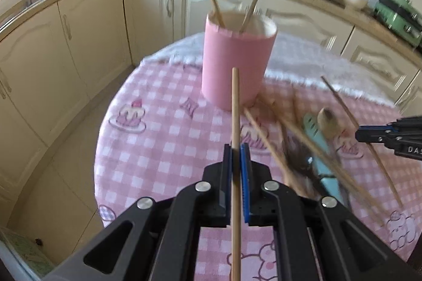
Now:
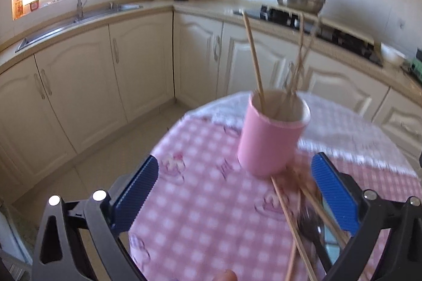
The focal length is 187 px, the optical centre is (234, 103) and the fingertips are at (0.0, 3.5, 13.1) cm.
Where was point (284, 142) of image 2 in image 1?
[253, 60]
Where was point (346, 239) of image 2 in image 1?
[342, 169]
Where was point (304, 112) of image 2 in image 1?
[269, 29]
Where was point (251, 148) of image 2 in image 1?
[215, 72]
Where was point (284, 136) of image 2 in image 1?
[251, 50]
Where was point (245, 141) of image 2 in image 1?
[207, 66]
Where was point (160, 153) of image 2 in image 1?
[117, 104]
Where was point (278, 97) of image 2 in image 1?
[238, 20]
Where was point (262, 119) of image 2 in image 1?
[222, 34]
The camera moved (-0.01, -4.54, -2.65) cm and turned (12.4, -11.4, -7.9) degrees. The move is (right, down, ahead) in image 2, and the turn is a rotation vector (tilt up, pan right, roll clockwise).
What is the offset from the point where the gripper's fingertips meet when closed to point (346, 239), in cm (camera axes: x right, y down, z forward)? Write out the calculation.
Match in image 1: (342, 169)
Lens distortion: too large to triangulate
Depth by eye ≈ 16.7 cm
Right of the camera ≈ 15.2 cm
Down from the camera ≈ 18.5 cm
From the fingertips = (right, down, depth) − fingertips = (15.2, 18.5, 16.7) − (0.0, 3.5, 13.1) = (15.2, 15.0, 3.6) cm
Between the fingers? no
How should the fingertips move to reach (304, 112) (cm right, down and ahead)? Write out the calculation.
Match in image 1: (269, 29)
Lens distortion: too large to triangulate
Depth by eye ≈ 23.4 cm
Right of the camera ≈ 9.2 cm
Down from the camera ≈ 1.2 cm
From the fingertips = (right, down, depth) − fingertips = (9.2, 1.2, 23.4) − (0.0, 3.5, 13.1) = (9.2, -2.3, 10.3) cm
Between the fingers? no
